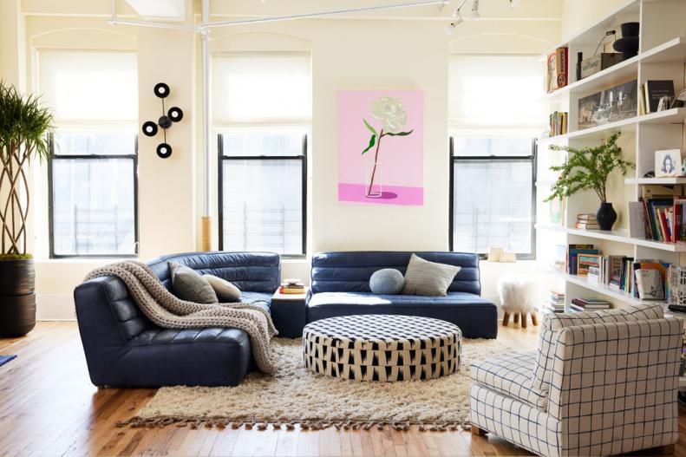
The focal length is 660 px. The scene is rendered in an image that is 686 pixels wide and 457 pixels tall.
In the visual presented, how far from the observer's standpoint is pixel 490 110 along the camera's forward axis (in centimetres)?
735

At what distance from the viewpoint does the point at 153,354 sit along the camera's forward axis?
447cm

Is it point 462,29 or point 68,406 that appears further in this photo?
point 462,29

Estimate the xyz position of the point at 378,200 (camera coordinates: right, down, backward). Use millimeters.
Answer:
(384, -299, -7145)

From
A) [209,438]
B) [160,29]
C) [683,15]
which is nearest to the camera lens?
[209,438]

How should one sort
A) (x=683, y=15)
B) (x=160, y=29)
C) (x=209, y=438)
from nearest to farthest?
(x=209, y=438) < (x=683, y=15) < (x=160, y=29)

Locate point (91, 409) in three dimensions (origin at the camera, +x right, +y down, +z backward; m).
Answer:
(-1.56, 1.12, -4.11)

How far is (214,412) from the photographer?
13.0 feet

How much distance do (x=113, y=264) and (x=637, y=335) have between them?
3.52 meters

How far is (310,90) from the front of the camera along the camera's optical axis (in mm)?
7242

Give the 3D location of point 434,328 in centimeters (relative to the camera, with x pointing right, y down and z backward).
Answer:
(69, 75, -500)

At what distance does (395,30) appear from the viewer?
712 centimetres

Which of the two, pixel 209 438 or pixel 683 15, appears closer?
pixel 209 438

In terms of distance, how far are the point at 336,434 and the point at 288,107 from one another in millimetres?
4357

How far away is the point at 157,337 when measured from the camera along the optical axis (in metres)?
4.57

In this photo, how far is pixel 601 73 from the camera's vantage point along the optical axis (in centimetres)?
508

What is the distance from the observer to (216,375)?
4.46 metres

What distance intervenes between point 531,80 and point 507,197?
132 centimetres

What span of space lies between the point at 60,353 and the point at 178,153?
2393 millimetres

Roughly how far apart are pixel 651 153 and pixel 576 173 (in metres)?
1.21

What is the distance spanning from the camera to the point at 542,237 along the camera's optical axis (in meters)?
7.42

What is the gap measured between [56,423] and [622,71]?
4581 mm

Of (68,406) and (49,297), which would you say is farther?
(49,297)
